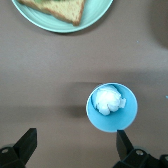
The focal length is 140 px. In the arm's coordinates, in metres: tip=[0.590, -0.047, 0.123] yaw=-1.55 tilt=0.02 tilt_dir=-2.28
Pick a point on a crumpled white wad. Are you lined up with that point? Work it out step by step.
Crumpled white wad: pixel (108, 101)
Where the gripper would land: (80, 108)
Error right in the picture ≈ 0.054 m
Error up in the picture ≈ 0.024 m
Picture right, in the arm's axes = (cos(yaw), sin(yaw)) = (cos(-1.55), sin(-1.55)) = (0.021, -1.000)
Picture up, in the arm's axes = (-sin(yaw), cos(yaw)) = (1.000, 0.021)
Move = error right · picture right + error up · picture up = 0.054 · (0.021, -1.000) + 0.024 · (1.000, 0.021) = (0.025, -0.053) m
Goal = tip + move = (0.590, -0.047) + (0.025, -0.053) = (0.615, -0.100) m
Distance to move = √(0.025² + (-0.053)²) = 0.059 m
Lined up (within 0.02 m)? 0.059 ≥ 0.02, so no
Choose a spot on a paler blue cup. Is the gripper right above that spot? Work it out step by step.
Paler blue cup: pixel (112, 121)
Where the gripper would land: (80, 108)
Error right in the picture ≈ 0.058 m
Error up in the picture ≈ -0.009 m
Picture right, in the arm's axes = (cos(yaw), sin(yaw)) = (cos(-1.55), sin(-1.55)) = (0.021, -1.000)
Picture up, in the arm's axes = (-sin(yaw), cos(yaw)) = (1.000, 0.021)
Move = error right · picture right + error up · picture up = 0.058 · (0.021, -1.000) + (-0.009) · (1.000, 0.021) = (-0.008, -0.058) m
Goal = tip + move = (0.590, -0.047) + (-0.008, -0.058) = (0.582, -0.105) m
Distance to move = √((-0.008)² + (-0.058)²) = 0.059 m
Lined up (within 0.02 m)? 0.059 ≥ 0.02, so no
